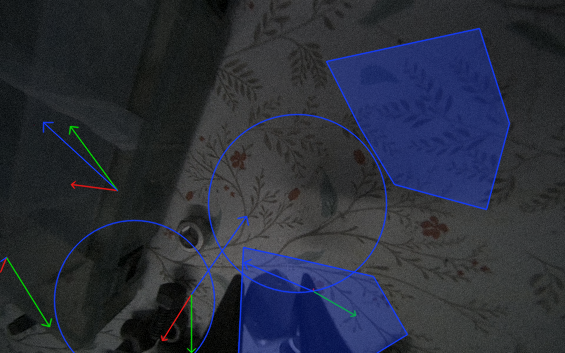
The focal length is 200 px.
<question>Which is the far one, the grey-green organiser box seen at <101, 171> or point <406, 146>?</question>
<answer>grey-green organiser box seen at <101, 171></answer>
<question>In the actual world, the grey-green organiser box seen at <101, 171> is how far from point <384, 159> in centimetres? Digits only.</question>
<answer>21.8</answer>
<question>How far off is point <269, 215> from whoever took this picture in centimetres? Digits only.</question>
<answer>15.0</answer>
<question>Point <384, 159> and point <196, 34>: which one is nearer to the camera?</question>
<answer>point <196, 34></answer>
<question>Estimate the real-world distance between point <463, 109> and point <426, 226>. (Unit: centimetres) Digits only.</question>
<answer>7.1</answer>
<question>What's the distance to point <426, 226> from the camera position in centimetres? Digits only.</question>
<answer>13.0</answer>
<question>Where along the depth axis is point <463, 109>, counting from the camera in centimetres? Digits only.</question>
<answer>11.8</answer>
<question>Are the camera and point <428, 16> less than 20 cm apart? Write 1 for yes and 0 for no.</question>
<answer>1</answer>
